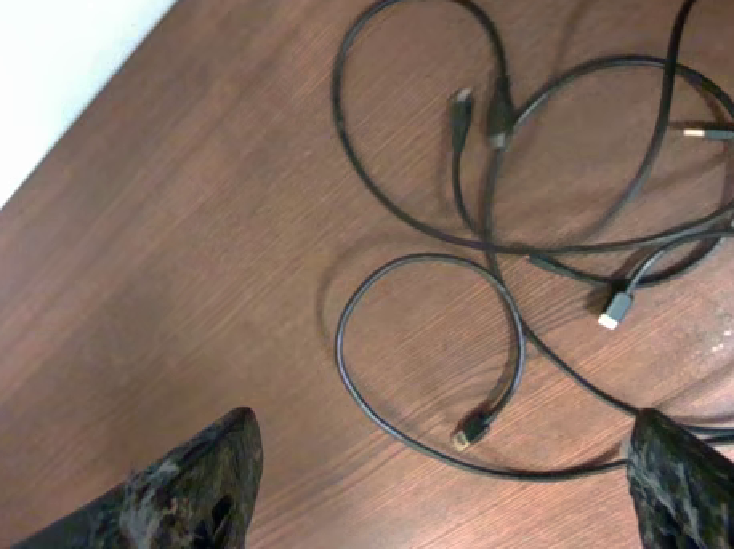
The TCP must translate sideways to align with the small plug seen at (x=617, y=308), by 0.121 m right.
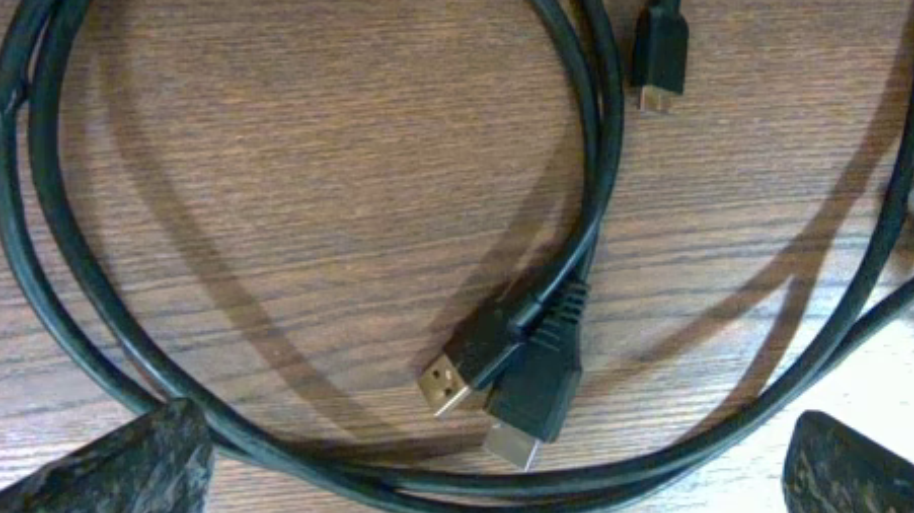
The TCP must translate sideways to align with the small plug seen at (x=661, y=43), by 0.040 m right.
